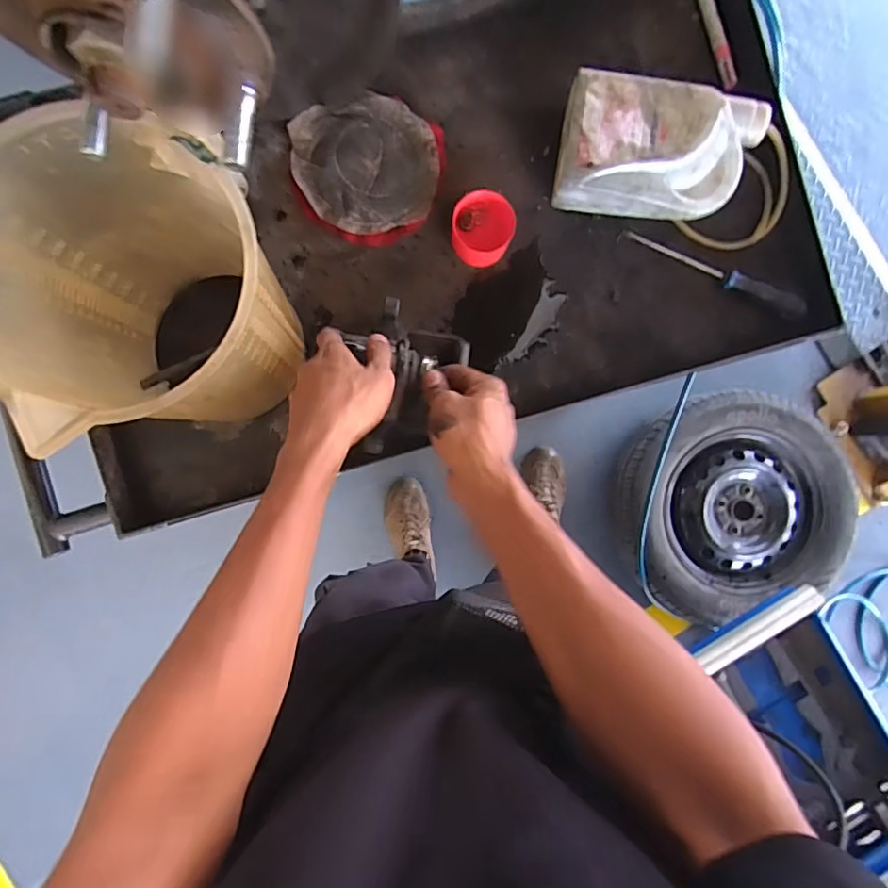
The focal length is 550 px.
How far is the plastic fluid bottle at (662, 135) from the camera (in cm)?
60.0
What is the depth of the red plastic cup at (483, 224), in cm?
61.7
